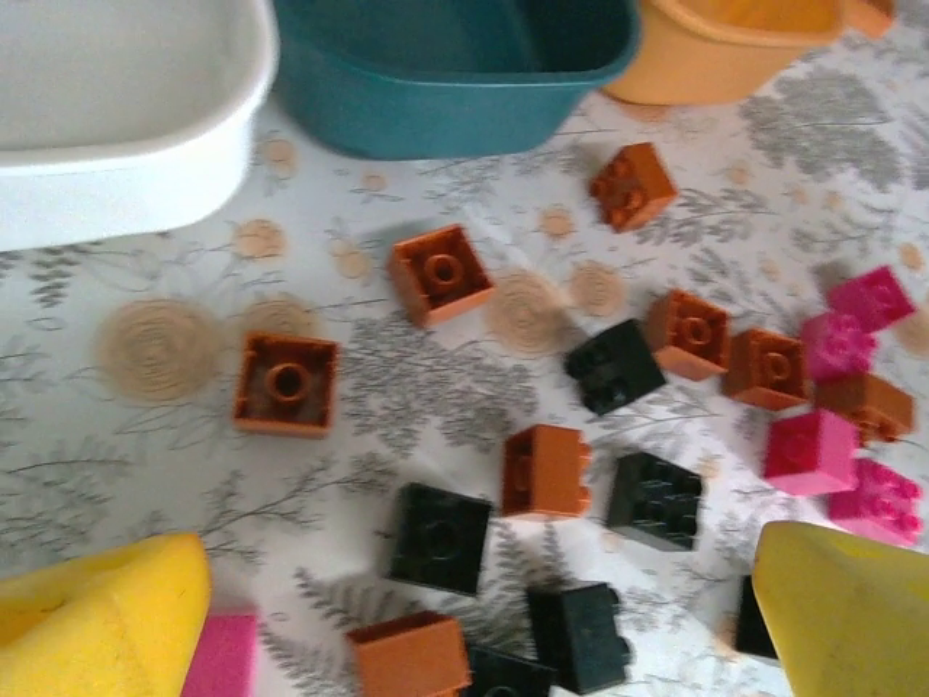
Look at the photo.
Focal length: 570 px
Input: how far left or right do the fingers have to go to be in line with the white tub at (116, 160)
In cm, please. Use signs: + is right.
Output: -9.7
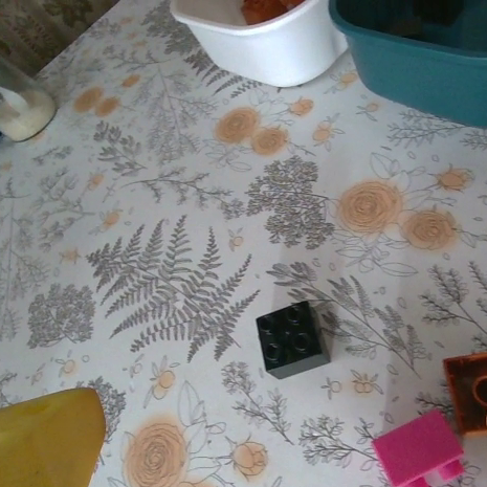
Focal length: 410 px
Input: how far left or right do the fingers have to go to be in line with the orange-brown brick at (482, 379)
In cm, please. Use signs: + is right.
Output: 8.2
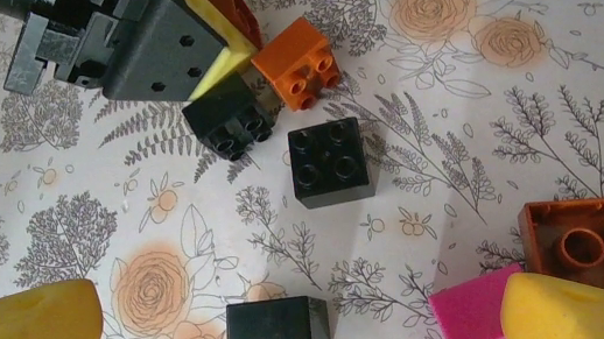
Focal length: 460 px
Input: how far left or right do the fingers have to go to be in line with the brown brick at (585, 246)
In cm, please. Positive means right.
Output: 9.9
